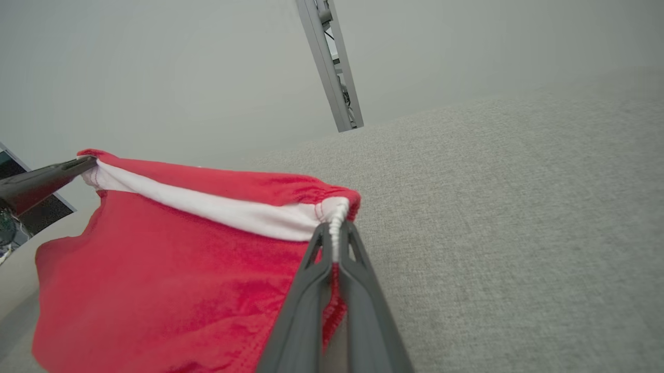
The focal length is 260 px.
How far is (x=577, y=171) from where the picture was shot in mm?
161

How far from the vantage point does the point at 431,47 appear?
19.91 inches

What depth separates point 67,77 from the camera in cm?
57.0

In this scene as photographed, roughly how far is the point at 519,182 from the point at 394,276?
10.9cm

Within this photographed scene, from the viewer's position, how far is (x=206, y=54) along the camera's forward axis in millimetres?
536

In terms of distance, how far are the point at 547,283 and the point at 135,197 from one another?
1.000 feet

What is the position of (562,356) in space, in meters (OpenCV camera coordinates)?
(0.090, 0.058, 0.095)

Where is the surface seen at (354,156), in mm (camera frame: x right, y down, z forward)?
(23, -52, 261)

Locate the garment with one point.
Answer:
(170,269)

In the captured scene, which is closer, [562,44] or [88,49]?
[562,44]

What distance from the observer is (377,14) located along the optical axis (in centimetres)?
48.2

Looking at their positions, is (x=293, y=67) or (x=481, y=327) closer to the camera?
(x=481, y=327)

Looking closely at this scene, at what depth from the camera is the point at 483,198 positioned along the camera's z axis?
16.5 centimetres

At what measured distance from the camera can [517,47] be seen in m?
0.487

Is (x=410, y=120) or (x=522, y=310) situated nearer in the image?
(x=522, y=310)

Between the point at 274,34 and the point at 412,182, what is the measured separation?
489mm

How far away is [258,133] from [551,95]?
56.9 cm

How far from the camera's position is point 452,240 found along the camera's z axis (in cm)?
14.7
